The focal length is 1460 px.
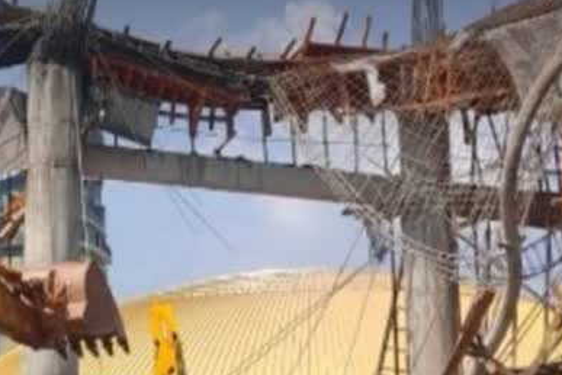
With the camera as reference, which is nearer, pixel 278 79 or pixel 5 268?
pixel 5 268

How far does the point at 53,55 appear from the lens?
21.2m

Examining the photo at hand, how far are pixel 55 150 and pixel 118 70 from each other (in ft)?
6.50

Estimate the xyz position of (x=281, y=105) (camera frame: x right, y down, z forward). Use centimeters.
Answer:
(0, -126, 2253)

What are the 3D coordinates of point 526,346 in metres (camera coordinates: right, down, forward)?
(6.59, 4.28, 39.60)

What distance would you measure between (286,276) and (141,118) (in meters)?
31.1

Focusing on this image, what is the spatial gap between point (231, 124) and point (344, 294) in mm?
24955

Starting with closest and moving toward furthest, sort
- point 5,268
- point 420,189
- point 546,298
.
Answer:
1. point 5,268
2. point 546,298
3. point 420,189

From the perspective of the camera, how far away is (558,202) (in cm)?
1964

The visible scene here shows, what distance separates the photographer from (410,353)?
74.4ft

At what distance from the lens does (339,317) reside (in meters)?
46.7

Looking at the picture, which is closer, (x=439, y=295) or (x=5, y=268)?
(x=5, y=268)

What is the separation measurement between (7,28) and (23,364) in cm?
497

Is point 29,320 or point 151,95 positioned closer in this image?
point 29,320

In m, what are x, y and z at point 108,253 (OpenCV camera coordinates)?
(-7.92, 3.02, 66.49)

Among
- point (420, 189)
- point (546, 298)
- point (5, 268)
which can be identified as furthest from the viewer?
point (420, 189)

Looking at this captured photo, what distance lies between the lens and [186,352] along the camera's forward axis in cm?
4734

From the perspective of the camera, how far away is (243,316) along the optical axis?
1948 inches

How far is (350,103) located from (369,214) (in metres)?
2.22

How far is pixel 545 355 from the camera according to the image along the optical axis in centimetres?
1694

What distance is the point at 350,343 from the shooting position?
44.2 meters

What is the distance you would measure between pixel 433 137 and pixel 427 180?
0.98 meters

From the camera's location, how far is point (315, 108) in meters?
22.3
